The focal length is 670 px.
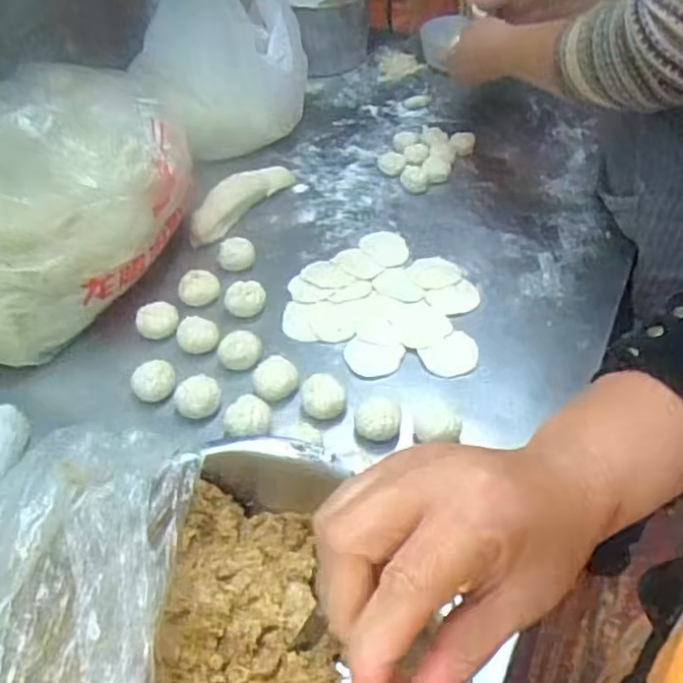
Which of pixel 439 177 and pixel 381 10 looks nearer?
pixel 439 177

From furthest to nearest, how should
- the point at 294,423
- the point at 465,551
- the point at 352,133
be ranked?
the point at 352,133, the point at 294,423, the point at 465,551

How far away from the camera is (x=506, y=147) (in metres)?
0.95

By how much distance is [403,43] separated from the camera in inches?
45.02

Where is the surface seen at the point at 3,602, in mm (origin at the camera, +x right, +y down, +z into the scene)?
(-188, 145, 374)

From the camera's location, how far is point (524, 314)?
2.366 ft

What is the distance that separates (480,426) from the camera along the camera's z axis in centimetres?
61.4

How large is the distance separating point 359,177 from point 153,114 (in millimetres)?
300

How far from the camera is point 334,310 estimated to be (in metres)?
0.72

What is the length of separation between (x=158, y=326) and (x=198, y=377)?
3.71 inches

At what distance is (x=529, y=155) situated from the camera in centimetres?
92.9

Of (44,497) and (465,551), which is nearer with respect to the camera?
(465,551)

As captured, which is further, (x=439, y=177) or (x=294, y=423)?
(x=439, y=177)

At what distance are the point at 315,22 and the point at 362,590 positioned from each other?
960 mm

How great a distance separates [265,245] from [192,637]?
1.562ft

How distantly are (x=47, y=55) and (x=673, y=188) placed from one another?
821 mm

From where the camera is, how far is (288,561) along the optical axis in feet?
1.60

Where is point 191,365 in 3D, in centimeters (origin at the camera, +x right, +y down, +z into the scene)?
(-15.0, 2.4, 67.3)

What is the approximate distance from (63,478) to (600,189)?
2.302ft

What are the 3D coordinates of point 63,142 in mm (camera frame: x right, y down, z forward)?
(-264, -189, 639)

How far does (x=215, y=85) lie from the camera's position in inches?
34.54

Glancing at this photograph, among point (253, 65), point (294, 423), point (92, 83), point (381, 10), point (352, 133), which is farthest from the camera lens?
point (381, 10)

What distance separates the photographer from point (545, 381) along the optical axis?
650mm
